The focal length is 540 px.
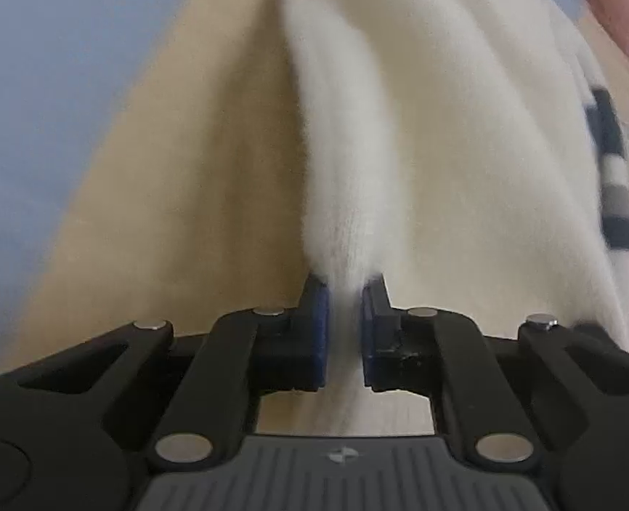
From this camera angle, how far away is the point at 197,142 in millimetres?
231

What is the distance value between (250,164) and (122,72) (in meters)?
0.072

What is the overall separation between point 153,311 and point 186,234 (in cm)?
3.5

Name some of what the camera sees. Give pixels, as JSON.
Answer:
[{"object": "fluffy cream sweater", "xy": [419, 52]}]

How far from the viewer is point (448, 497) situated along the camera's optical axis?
0.189 ft

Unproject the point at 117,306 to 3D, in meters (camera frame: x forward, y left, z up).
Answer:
(0.194, 0.073, -0.020)

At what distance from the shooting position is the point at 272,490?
6.0cm

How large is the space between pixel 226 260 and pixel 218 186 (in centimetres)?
3.3

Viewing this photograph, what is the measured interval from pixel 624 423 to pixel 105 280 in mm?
174

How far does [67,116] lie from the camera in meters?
0.190

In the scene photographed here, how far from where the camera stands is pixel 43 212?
179 millimetres

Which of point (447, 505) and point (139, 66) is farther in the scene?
point (139, 66)

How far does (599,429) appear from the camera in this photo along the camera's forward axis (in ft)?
0.208

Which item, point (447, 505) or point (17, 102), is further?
point (17, 102)

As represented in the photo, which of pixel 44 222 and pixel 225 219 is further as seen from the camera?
pixel 225 219

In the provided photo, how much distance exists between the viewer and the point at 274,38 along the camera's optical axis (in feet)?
0.908

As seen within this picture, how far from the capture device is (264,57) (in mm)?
267

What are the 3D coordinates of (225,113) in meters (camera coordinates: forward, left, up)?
(0.244, 0.041, 0.064)
